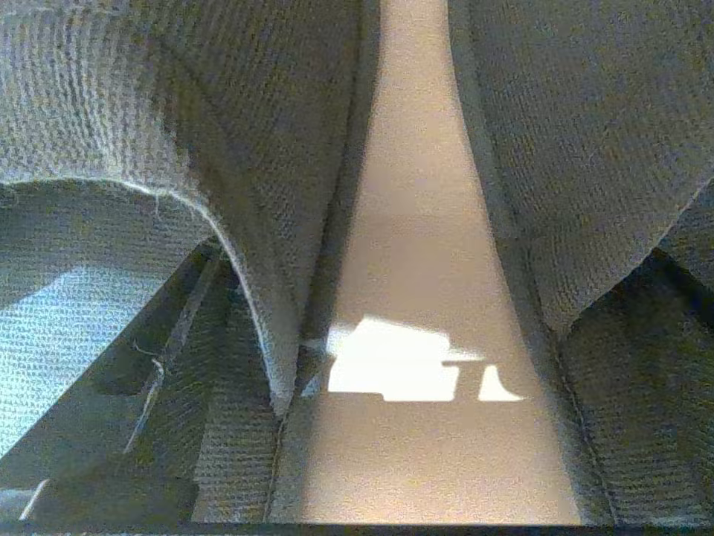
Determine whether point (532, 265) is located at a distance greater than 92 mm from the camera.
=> yes
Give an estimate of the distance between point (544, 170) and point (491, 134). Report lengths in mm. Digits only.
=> 19
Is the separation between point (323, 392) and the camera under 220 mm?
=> yes
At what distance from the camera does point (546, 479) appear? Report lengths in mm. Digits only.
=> 115
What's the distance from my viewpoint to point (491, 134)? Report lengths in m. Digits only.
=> 0.127
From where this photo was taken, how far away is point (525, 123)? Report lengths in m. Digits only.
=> 0.119
